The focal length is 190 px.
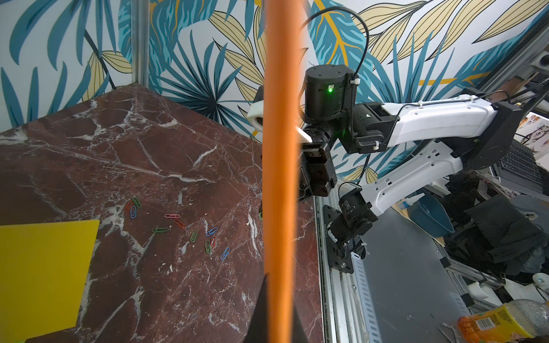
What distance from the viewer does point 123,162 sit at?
0.44m

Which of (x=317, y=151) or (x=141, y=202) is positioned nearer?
(x=317, y=151)

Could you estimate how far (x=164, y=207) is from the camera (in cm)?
41.0

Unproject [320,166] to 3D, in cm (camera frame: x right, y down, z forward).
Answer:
(6.0, -0.5, 25.2)

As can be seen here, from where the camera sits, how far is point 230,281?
0.37 meters

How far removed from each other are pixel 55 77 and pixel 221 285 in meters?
0.58

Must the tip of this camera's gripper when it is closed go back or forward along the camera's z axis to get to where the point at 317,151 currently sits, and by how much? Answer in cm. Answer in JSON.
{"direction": "forward", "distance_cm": 15.1}

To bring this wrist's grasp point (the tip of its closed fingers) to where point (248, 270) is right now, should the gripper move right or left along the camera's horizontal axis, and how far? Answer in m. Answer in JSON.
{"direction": "left", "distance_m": 0.052}

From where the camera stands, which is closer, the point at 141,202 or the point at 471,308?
the point at 141,202

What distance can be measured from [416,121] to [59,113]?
758mm

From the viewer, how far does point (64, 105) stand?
1.594 feet

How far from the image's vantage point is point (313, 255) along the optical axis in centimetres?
49.0

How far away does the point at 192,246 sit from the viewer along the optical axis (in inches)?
14.87

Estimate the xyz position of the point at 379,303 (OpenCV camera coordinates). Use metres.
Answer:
(0.259, 0.305, 0.472)

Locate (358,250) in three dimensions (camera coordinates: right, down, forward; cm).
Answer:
(24.6, 21.8, 56.0)

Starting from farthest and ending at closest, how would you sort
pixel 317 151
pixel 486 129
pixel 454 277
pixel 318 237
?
pixel 454 277 > pixel 318 237 > pixel 486 129 > pixel 317 151

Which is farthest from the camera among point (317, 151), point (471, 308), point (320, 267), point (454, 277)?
point (454, 277)

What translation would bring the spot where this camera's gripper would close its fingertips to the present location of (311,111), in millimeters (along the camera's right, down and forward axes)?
(56, -133, 194)

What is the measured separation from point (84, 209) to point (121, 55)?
0.50 metres

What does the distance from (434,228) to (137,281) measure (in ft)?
3.23

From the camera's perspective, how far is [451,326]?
0.51 metres

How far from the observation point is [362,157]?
2.563 ft

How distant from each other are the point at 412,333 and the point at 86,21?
1048 millimetres

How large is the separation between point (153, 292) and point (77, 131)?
1.300ft

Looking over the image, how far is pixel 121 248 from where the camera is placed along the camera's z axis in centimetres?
32.7

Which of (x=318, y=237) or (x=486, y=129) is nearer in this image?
(x=486, y=129)

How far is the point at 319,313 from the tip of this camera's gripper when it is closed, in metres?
0.39
